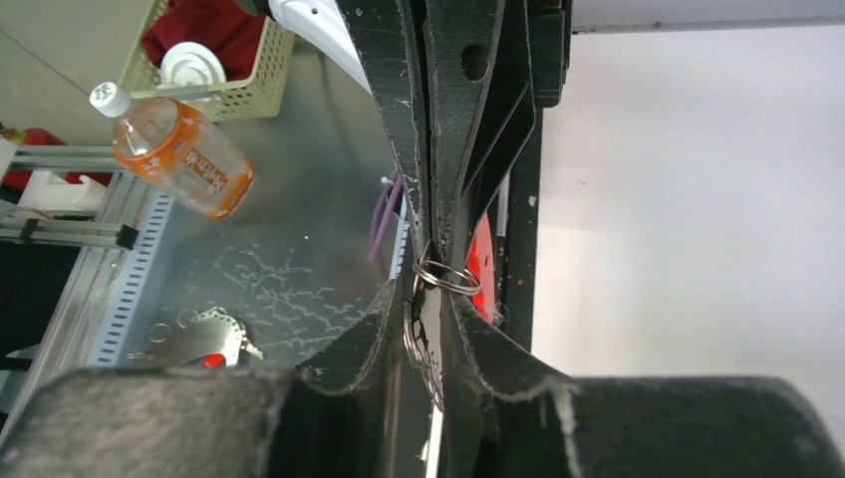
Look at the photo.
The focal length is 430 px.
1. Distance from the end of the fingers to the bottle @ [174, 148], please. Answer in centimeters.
42.1
